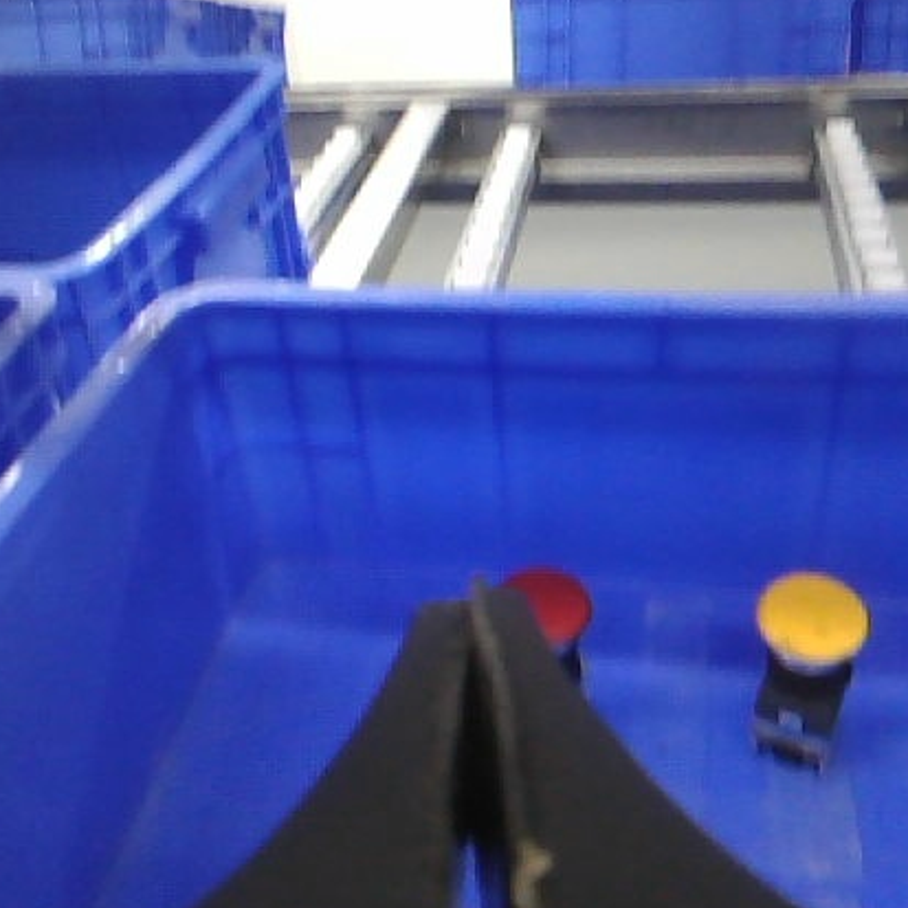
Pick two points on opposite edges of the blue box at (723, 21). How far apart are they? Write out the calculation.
Real size: about 42.9 cm
Endpoints: (515, 30), (849, 16)
Apparent size = sqrt((849 - 515)^2 + (30 - 16)^2) = 334 px
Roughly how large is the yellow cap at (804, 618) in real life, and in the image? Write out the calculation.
Real size: about 3.9 cm
Endpoints: (757, 618), (867, 618)
Apparent size = 867 - 757 = 110 px
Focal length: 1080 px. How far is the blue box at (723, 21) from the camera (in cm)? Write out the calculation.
Distance from the camera = focal length * real size / apparent size = 1080 * 42.9 / 334 = 138.7 cm
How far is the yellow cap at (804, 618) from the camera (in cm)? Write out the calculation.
Distance from the camera = focal length * real size / apparent size = 1080 * 3.9 / 110 = 38.3 cm
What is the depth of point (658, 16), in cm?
143.9
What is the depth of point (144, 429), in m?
0.436
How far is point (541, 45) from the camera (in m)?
1.476
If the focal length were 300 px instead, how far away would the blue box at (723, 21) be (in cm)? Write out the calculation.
Distance from the camera = focal length * real size / apparent size = 300 * 42.9 / 334 = 38.5 cm
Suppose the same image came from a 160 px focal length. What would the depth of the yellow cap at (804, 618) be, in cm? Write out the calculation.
Distance from the camera = focal length * real size / apparent size = 160 * 3.9 / 110 = 5.7 cm
